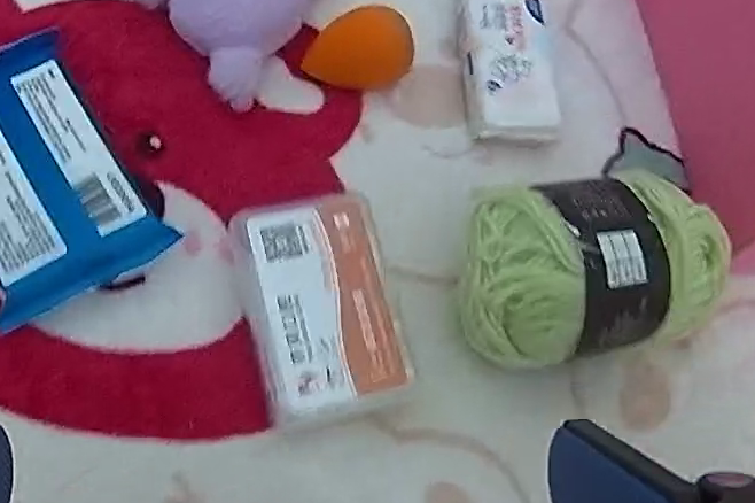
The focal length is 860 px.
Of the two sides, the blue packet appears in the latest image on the left.
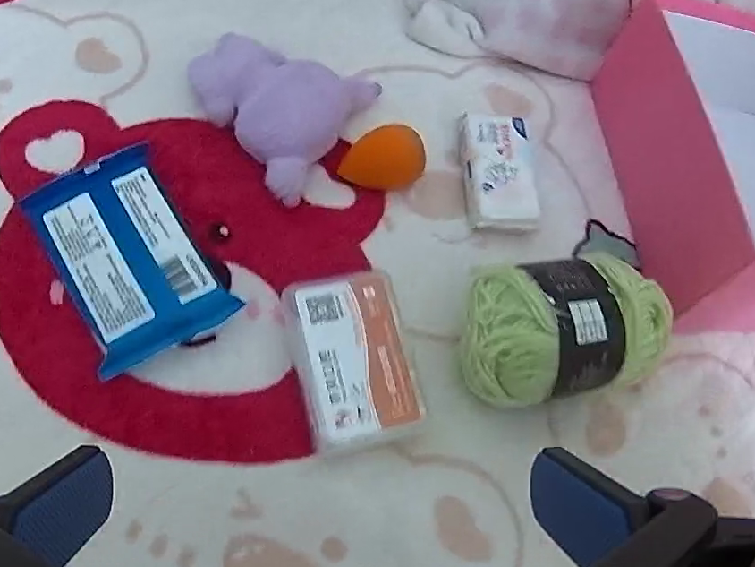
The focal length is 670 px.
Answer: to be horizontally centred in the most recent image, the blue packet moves right.
